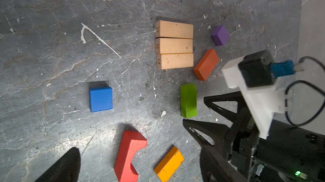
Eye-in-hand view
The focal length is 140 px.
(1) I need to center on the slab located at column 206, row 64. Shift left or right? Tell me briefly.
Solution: Going by the photo, right.
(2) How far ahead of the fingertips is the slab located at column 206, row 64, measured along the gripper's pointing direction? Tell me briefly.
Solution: 205 mm along the approach axis.
